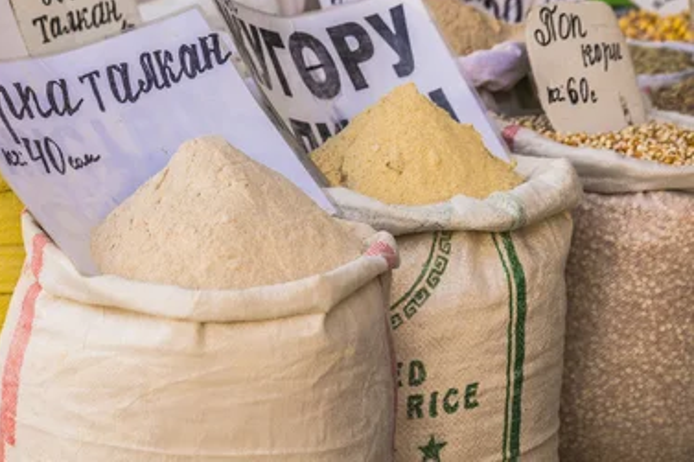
In three-dimensional space, how far apart are the price tag located at (113,120) and the pile of beige flour located at (221,225)? [meters] Format: JSON
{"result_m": 0.24}
Need to know how long the pile of beige flour located at (221,225) is before moving on. [meters] Format: JSON
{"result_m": 0.28}
Quick one: depth of the pile of beige flour located at (221,225)? [meters] Format: JSON
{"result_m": 2.45}
